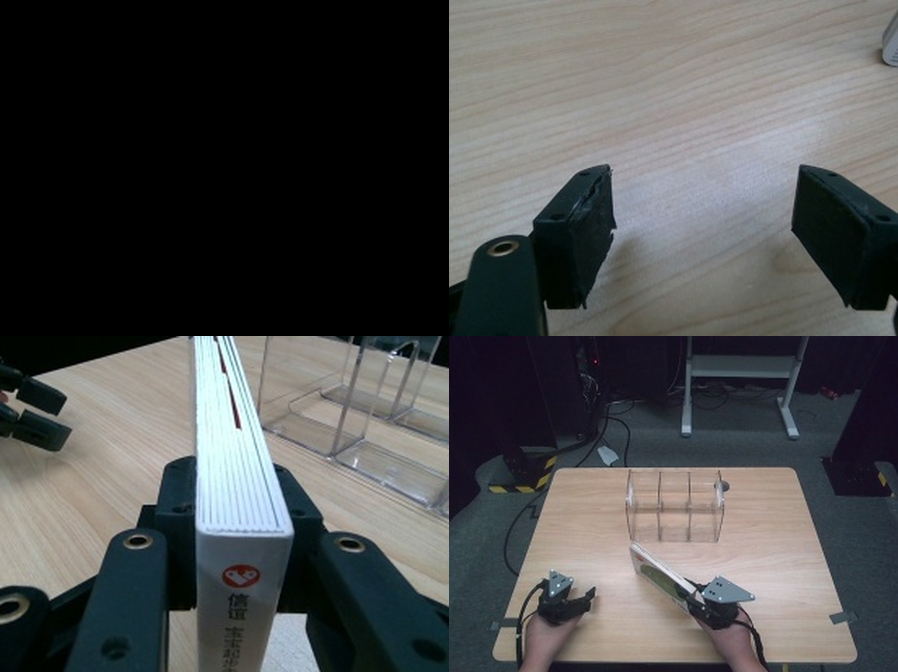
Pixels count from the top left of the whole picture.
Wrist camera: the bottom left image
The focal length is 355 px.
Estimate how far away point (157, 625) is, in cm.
5.2
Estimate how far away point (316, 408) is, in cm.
36.3
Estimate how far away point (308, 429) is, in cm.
32.8
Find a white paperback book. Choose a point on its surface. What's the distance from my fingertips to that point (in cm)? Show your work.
Where the fingertips would meet: at (222, 497), depth ~ 11.2 cm
White paperback book: at (238, 453), depth ~ 8.5 cm
Forward = object depth - fingertip depth = 8.5 - 11.2 = -2.7 cm
Right of the fingertips ~ 0.2 cm
Down from the fingertips ~ -1.2 cm
Straight-line distance = sqrt(forward**2 + right**2 + down**2) = sqrt((-2.7)**2 + 0.2**2 + (-1.2)**2) = 3.0 cm
